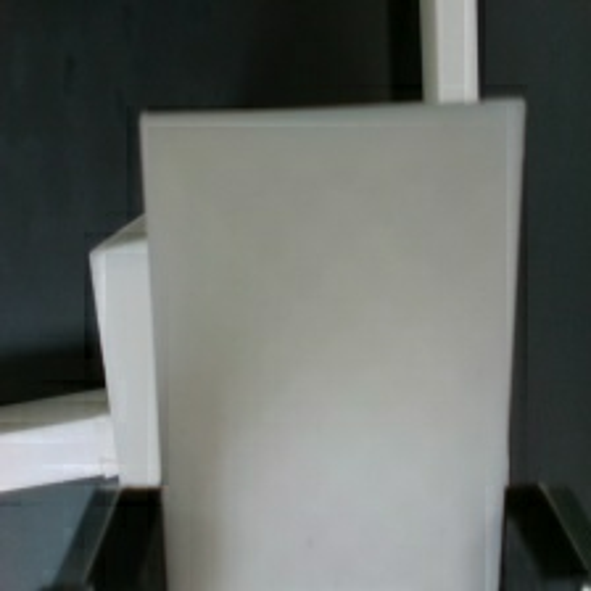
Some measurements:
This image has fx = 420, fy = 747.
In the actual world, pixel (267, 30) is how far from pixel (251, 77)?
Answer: 1.8 centimetres.
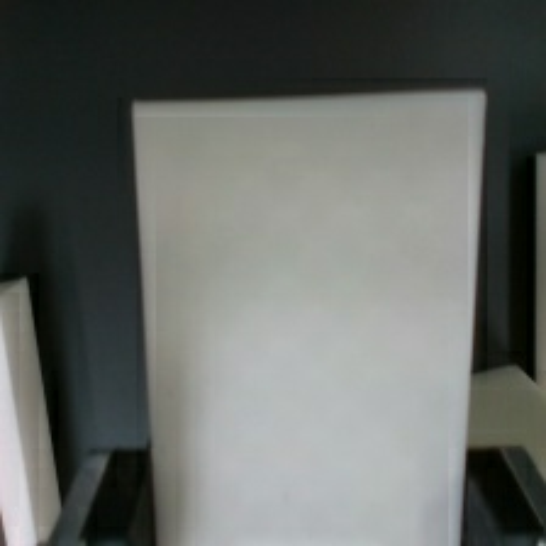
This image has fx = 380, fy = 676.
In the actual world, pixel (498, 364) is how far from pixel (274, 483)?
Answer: 25.9 centimetres.
